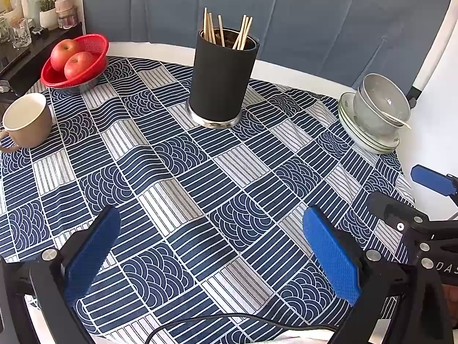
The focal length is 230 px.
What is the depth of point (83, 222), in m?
0.274
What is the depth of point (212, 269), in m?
0.265
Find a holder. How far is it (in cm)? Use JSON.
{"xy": [221, 76], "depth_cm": 36.1}
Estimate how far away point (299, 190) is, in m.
0.369
